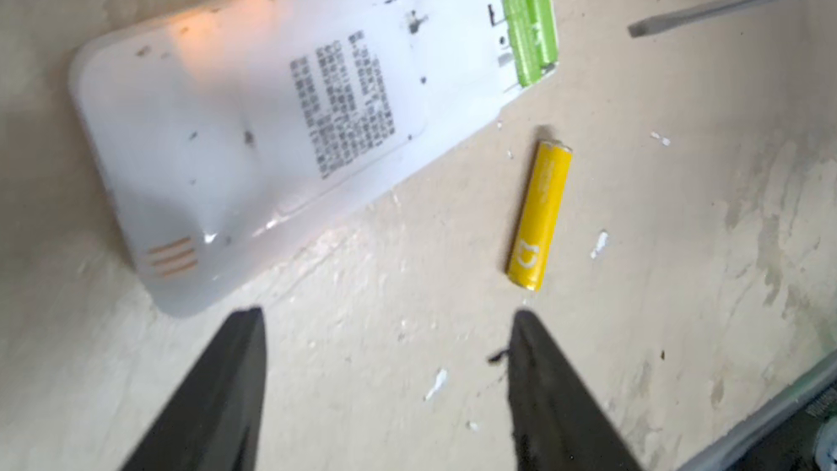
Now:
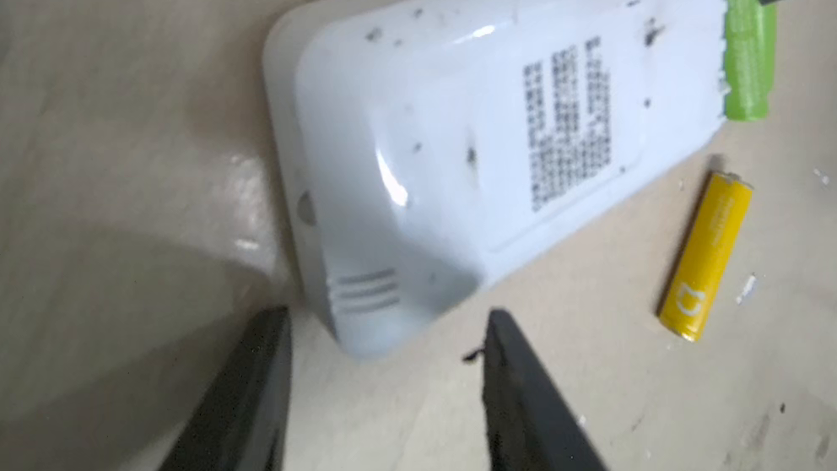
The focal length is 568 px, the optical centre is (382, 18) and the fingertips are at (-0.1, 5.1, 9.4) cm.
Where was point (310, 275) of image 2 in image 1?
[129, 247]
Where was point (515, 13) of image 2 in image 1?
[274, 21]
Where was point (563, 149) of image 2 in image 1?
[343, 125]
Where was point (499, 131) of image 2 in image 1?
[274, 115]
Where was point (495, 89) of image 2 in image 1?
[263, 82]
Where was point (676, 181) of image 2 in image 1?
[500, 150]
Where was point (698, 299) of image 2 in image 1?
[533, 252]
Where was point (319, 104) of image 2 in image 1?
[100, 109]
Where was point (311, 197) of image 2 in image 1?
[110, 184]
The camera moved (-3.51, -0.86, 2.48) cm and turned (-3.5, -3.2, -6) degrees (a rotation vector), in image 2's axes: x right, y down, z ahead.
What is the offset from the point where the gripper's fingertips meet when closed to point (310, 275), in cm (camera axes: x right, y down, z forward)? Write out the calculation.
Match in image 1: (129, 247)
Lens distortion: small
Corrected for the turn = (129, 247) rotated by (3.5, 3.2, 6) degrees = (151, 178)
Disparity in x = 151 - 310 = -159 px
Pixels from centre = 151 - 382 = -231 px
Depth = (focal length * move right - pixels from centre * move ahead) / disparity = (568 * (-3.51) - (-231) * 2.48) / (-159) = (-1993.68 - (-572.88)) / (-159) = -1420.8 / (-159) = 8.9 cm
Right of the camera: about -1.1 cm
Down from the camera: about 3.8 cm
From the fingertips = (right, down, depth) - fingertips = (-1.1, 3.8, 8.9) - (-0.1, 5.1, 9.4) = (-1.0, -1.3, -0.5) cm
Would the fingertips close on that exact spot? maybe
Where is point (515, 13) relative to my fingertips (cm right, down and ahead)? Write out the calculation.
Match in image 1: (274, 21)
Lens distortion: small
Corrected for the turn = (274, 21) rotated by (3.5, 3.2, 6) degrees = (308, -23)
Disparity in x = 308 - 515 = -207 px
Pixels from centre = 308 - 382 = -74 px
Depth = (focal length * move right - pixels from centre * move ahead) / disparity = (568 * (-3.51) - (-74) * 2.48) / (-207) = (-1993.68 - (-183.52)) / (-207) = -1810.16 / (-207) = 8.7 cm
Right of the camera = (x - centre x) * depth / focal length = (515 - 382) * 8.7 / 568 = 2.0 cm
Down from the camera = (y - centre y) * depth / focal length = (13 - 18) * 8.7 / 568 = -0.1 cm
From the fingertips = (right, down, depth) - fingertips = (2.0, -0.1, 8.7) - (-0.1, 5.1, 9.4) = (2.1, -5.2, -0.7) cm
Would the fingertips close on that exact spot? no
